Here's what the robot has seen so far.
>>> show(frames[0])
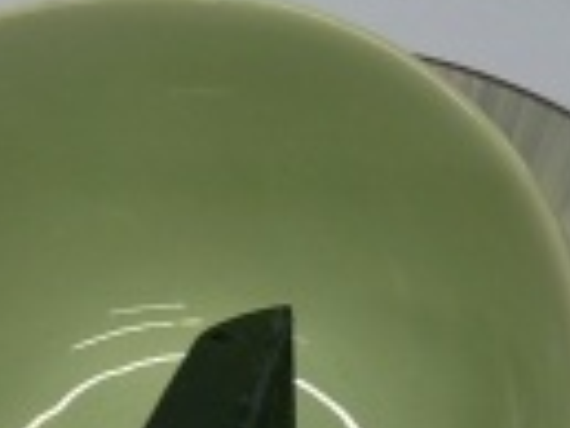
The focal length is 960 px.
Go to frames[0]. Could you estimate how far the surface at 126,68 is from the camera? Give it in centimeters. 14.0 cm
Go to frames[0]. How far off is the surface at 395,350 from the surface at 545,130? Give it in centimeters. 5.0 cm
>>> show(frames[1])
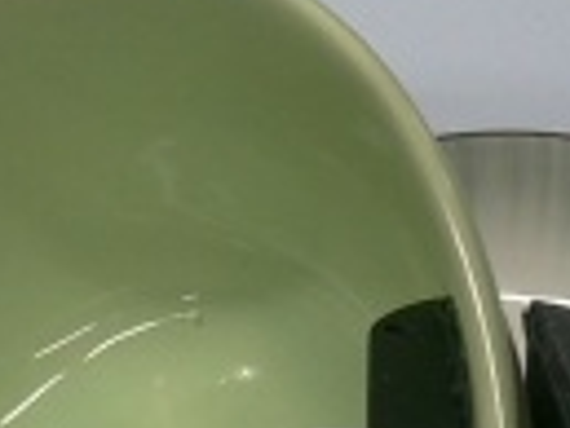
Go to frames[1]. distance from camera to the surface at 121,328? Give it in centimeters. 17.5 cm
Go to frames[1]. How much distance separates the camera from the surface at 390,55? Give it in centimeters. 26.0 cm
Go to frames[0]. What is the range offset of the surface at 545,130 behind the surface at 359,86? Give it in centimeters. 3.8 cm
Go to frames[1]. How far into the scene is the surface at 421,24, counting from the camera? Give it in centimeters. 26.4 cm
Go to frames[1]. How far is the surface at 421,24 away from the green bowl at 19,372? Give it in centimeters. 14.6 cm
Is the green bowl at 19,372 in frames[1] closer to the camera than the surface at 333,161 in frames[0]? nope
